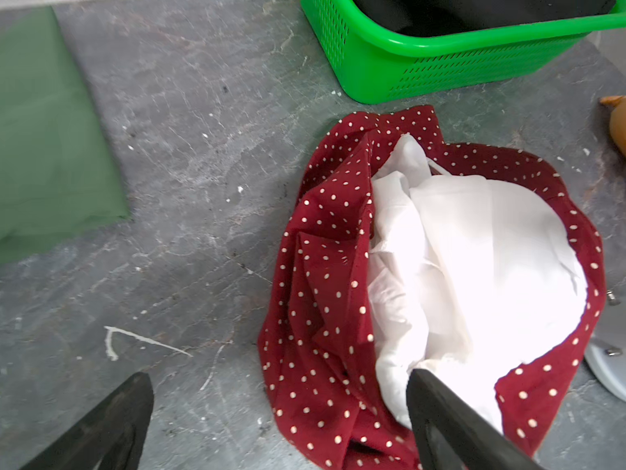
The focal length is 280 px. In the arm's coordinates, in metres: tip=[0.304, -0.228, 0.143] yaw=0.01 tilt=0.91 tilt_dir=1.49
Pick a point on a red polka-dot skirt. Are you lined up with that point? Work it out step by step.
Red polka-dot skirt: pixel (334, 418)
Spot straight below the gripper: (260, 382)
Gap right in the image ≈ 0.044 m
Gap up in the image ≈ -0.018 m
Image right, in the arm's axes = (cos(yaw), sin(yaw)) = (cos(0.01), sin(0.01)) = (1.000, 0.010)
Image up, in the arm's axes = (-sin(yaw), cos(yaw)) = (-0.010, 1.000)
Move = gap right × image right + gap up × image up = 0.044 × (1.000, 0.010) + (-0.018) × (-0.010, 1.000) = (0.044, -0.018) m
Target = tip + move = (0.304, -0.228) + (0.044, -0.018) = (0.348, -0.246) m
Length of the move = √(0.044² + (-0.018)²) = 0.048 m
Lined up (within 0.02 m)? 0.048 ≥ 0.02, so no
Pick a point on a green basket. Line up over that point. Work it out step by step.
Green basket: pixel (386, 65)
Spot straight below the gripper: (260, 382)
Gap right in the image ≈ 0.111 m
Gap up in the image ≈ 0.258 m
Image right, in the arm's axes = (cos(yaw), sin(yaw)) = (cos(0.01), sin(0.01)) = (1.000, 0.010)
Image up, in the arm's axes = (-sin(yaw), cos(yaw)) = (-0.010, 1.000)
Move = gap right × image right + gap up × image up = 0.111 × (1.000, 0.010) + 0.258 × (-0.010, 1.000) = (0.108, 0.259) m
Target = tip + move = (0.304, -0.228) + (0.108, 0.259) = (0.412, 0.031) m
Length of the move = √(0.108² + 0.259²) = 0.281 m
Lined up to begin with (within 0.02 m)? 0.281 ≥ 0.02, so no
